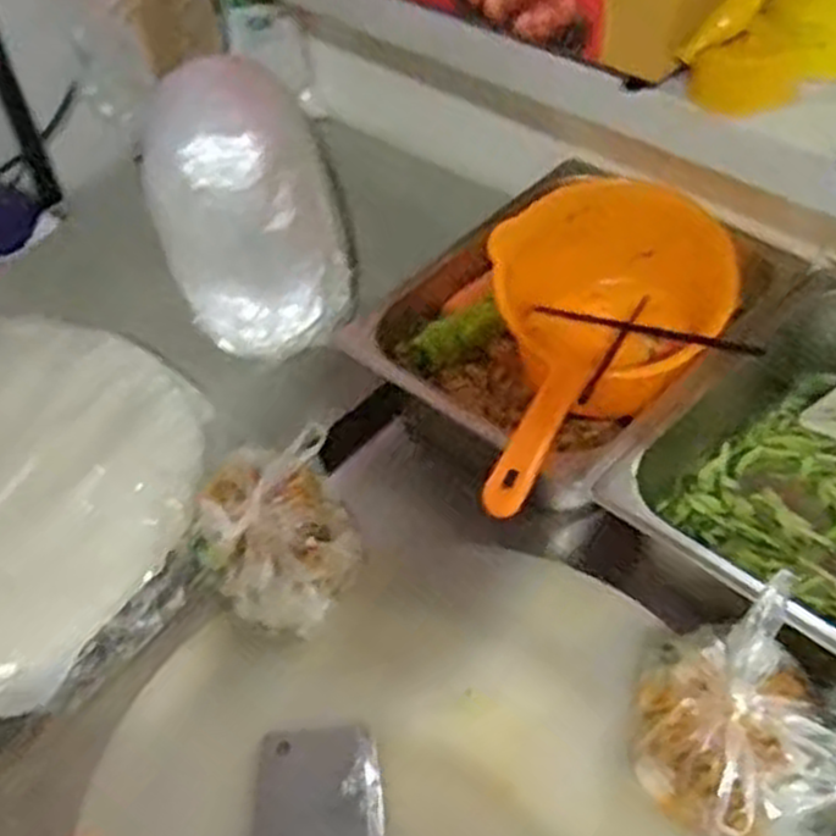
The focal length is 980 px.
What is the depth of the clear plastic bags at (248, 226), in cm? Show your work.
Endpoints: (190, 60), (295, 355)
Actual span ≈ 26.7 cm
Span in the image = √((295 − 190)² + (355 − 60)²) = 313 px
Distance from the camera = focal length × actual span / span in the image = 980 × 26.7 / 313 = 83.6 cm
